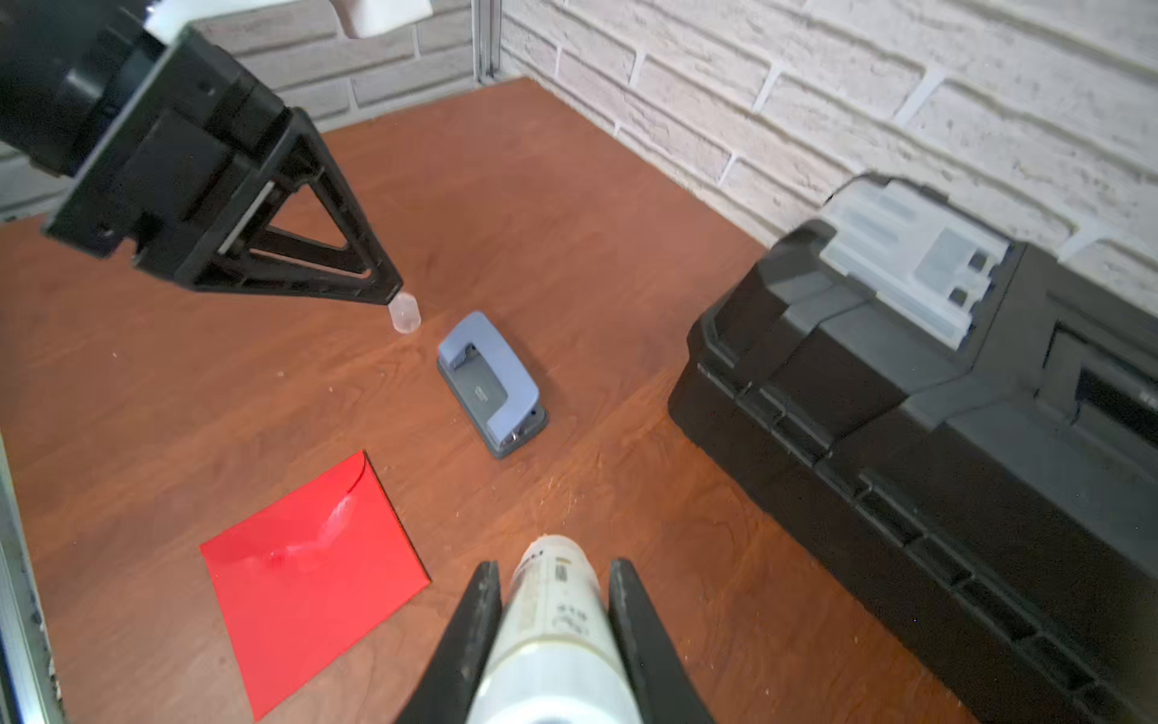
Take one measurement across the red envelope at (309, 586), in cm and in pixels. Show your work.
Actual size ≈ 10.5 cm
Opposite edges: (264, 509), (346, 648)
Size in the image = √((346 − 264)² + (648 − 509)²) = 161 px
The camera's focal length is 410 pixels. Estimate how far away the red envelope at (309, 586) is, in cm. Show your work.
Distance = focal length × actual size / size in the image = 410 × 10.5 / 161 = 26.7 cm
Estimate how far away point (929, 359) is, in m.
0.206
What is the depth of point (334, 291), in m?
0.199
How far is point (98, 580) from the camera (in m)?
0.253
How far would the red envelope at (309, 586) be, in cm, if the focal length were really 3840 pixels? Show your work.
Distance = focal length × actual size / size in the image = 3840 × 10.5 / 161 = 250.4 cm
